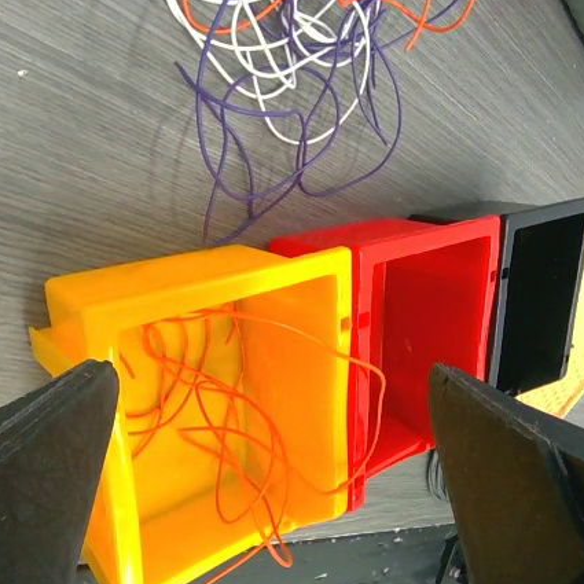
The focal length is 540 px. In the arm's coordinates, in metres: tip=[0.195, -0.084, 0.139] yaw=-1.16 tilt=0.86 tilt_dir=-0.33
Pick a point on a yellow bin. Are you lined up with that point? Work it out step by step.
Yellow bin: pixel (158, 532)
Going straight down, the gripper lands at: (179, 324)
Offset right in the image ≈ 0.016 m, ignoring height (the point only appears left of the landing spot because of the viewpoint)
Offset up in the image ≈ -0.138 m
Image right, in the arm's axes = (cos(yaw), sin(yaw)) = (cos(-1.16), sin(-1.16)) = (0.399, -0.917)
Image up, in the arm's axes = (-sin(yaw), cos(yaw)) = (0.917, 0.399)
Move = offset right × image right + offset up × image up = 0.016 × (0.399, -0.917) + (-0.138) × (0.917, 0.399) = (-0.120, -0.070) m
New position = tip + move = (0.195, -0.084) + (-0.120, -0.070) = (0.075, -0.154) m
Distance to move = √((-0.120)² + (-0.070)²) = 0.139 m
Lined up (within 0.02 m)? 0.139 ≥ 0.02, so no
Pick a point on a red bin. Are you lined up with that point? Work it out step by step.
Red bin: pixel (423, 278)
Going straight down, the gripper lands at: (179, 324)
Offset right in the image ≈ 0.201 m
Offset up in the image ≈ -0.021 m, ignoring height (the point only appears above the landing spot because of the viewpoint)
Image right, in the arm's axes = (cos(yaw), sin(yaw)) = (cos(-1.16), sin(-1.16)) = (0.399, -0.917)
Image up, in the arm's axes = (-sin(yaw), cos(yaw)) = (0.917, 0.399)
Move = offset right × image right + offset up × image up = 0.201 × (0.399, -0.917) + (-0.021) × (0.917, 0.399) = (0.061, -0.193) m
New position = tip + move = (0.195, -0.084) + (0.061, -0.193) = (0.256, -0.277) m
Distance to move = √(0.061² + (-0.193)²) = 0.202 m
Lined up (within 0.02 m)? 0.202 ≥ 0.02, so no
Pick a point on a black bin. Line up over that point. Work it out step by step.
Black bin: pixel (543, 246)
Going straight down, the gripper lands at: (179, 324)
Offset right in the image ≈ 0.318 m
Offset up in the image ≈ -0.010 m, ignoring height (the point only appears above the landing spot because of the viewpoint)
Image right, in the arm's axes = (cos(yaw), sin(yaw)) = (cos(-1.16), sin(-1.16)) = (0.399, -0.917)
Image up, in the arm's axes = (-sin(yaw), cos(yaw)) = (0.917, 0.399)
Move = offset right × image right + offset up × image up = 0.318 × (0.399, -0.917) + (-0.010) × (0.917, 0.399) = (0.118, -0.296) m
New position = tip + move = (0.195, -0.084) + (0.118, -0.296) = (0.313, -0.380) m
Distance to move = √(0.118² + (-0.296)²) = 0.319 m
Lined up before the move (within 0.02 m)? 0.319 ≥ 0.02, so no
